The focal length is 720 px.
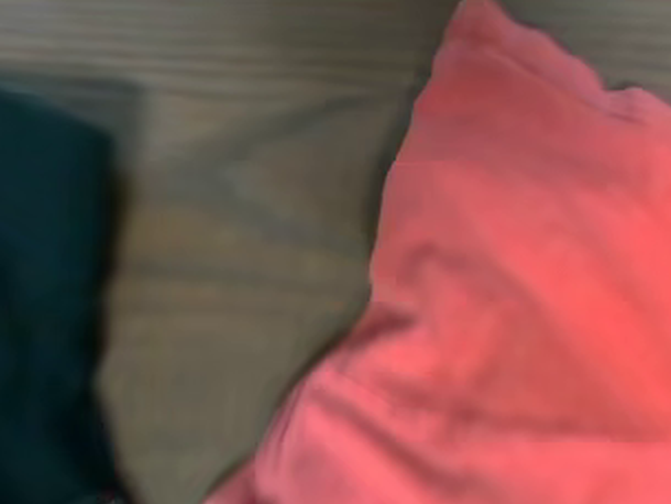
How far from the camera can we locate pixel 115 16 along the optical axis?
1.109 ft

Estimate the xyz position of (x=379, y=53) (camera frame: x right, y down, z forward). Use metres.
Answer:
(0.021, -0.087, 0.321)

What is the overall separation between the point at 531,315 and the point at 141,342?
159 mm

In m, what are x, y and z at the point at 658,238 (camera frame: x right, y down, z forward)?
(0.139, -0.006, 0.289)

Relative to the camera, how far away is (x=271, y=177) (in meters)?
0.315

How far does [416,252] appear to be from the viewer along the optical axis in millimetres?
299

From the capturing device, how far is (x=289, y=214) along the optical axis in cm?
31.1

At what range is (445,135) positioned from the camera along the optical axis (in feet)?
1.004

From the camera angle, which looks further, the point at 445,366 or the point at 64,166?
the point at 64,166

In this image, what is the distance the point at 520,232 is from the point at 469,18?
0.100 metres

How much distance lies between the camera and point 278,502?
284 millimetres

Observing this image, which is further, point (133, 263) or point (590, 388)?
point (133, 263)

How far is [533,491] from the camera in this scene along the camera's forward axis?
0.902ft

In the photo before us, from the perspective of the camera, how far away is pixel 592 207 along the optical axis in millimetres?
294

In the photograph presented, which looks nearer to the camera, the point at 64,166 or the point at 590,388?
the point at 590,388

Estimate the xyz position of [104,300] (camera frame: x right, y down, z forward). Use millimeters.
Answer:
(-91, 20, 312)

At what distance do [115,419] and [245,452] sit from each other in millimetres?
53

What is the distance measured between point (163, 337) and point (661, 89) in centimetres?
23.9

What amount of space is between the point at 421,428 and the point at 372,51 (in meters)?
0.164

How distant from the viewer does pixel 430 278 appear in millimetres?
297

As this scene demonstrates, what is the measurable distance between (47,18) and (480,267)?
8.55 inches
